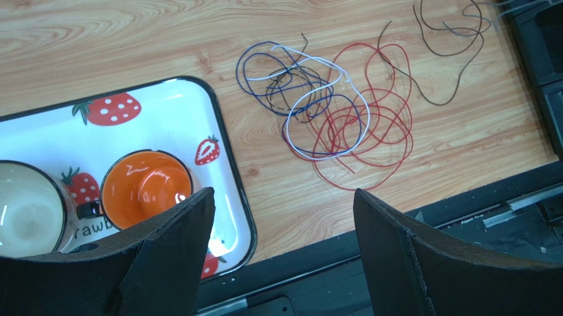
Which of the cream cup at (26, 210) or the orange cup at (145, 188) would a right-to-left scan of the image pass over second?
the cream cup
Moving from the orange cup at (145, 188) to the cream cup at (26, 210), does the horizontal pixel coordinate increase?
no
